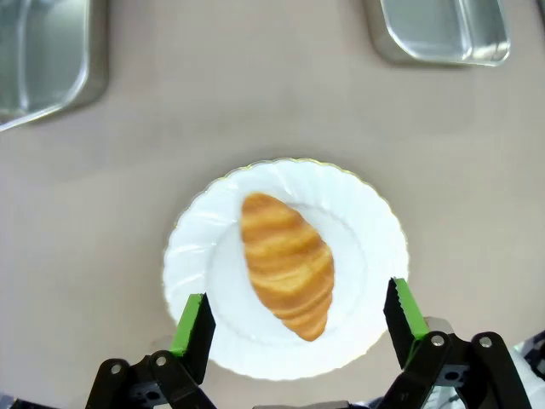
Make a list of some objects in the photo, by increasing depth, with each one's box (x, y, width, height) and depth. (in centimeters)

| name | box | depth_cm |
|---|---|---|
| silver metal tray | [0, 0, 107, 131] | 21.4 |
| golden brown croissant | [241, 193, 93, 148] | 22.6 |
| silver metal tray | [364, 0, 146, 66] | 22.8 |
| white scalloped plate | [163, 159, 245, 221] | 25.9 |

